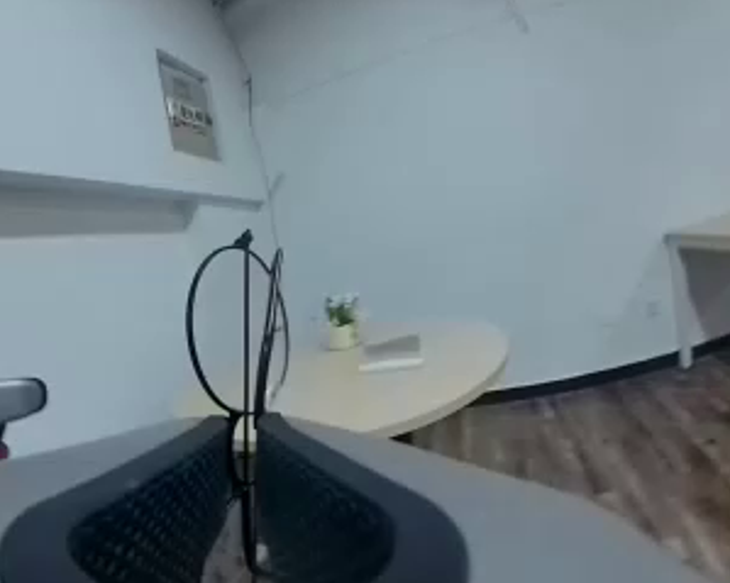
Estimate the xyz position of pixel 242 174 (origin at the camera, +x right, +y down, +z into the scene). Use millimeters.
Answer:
(-692, -682, 1977)

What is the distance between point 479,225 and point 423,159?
0.492 metres

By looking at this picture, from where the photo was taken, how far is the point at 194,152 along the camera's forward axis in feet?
5.199

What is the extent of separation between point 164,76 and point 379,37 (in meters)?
1.354

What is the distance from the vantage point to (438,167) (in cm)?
210.4

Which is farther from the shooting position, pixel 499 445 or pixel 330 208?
pixel 330 208

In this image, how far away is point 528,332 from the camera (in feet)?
7.082

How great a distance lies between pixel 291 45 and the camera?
82.43 inches

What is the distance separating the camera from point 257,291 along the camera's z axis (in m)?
2.092

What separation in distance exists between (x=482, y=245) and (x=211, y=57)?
6.465 ft

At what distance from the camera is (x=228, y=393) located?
0.929 metres

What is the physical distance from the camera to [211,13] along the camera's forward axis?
6.247 ft

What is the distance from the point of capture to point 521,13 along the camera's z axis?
6.087ft

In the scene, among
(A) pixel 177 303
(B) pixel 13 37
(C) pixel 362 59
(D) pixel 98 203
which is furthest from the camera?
(C) pixel 362 59

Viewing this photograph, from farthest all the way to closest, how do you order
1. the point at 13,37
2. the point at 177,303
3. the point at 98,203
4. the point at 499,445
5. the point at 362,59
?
the point at 362,59
the point at 499,445
the point at 177,303
the point at 98,203
the point at 13,37

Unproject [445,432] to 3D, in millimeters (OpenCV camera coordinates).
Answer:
(440, 743, 1982)

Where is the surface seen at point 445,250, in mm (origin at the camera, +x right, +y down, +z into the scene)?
(467, -232, 2172)

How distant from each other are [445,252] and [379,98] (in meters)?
0.999

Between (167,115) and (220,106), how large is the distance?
0.580 meters

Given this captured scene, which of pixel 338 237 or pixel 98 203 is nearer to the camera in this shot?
pixel 98 203

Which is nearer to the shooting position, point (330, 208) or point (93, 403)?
point (93, 403)

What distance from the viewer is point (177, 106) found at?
1498 millimetres

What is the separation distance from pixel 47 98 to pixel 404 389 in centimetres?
130.6
